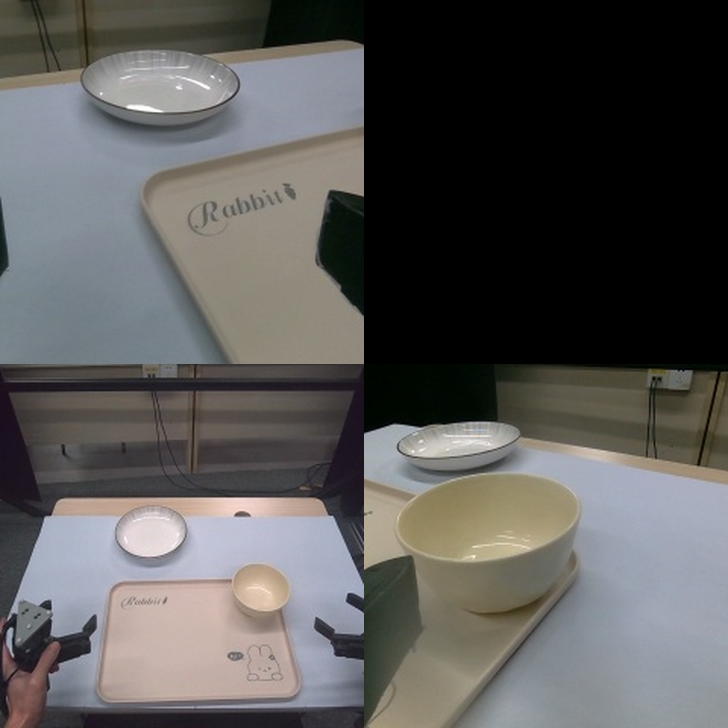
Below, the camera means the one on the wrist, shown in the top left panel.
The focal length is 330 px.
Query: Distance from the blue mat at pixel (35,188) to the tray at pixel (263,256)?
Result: 18.5 cm
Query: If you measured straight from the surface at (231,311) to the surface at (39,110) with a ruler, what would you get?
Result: 29.5 cm
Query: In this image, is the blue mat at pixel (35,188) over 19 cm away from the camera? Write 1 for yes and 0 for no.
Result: 1
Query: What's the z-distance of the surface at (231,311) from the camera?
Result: 20.0 cm
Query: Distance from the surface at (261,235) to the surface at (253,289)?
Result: 4.6 cm
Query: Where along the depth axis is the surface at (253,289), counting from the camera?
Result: 21.5 cm
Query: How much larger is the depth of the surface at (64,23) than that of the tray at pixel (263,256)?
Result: 107.3 cm
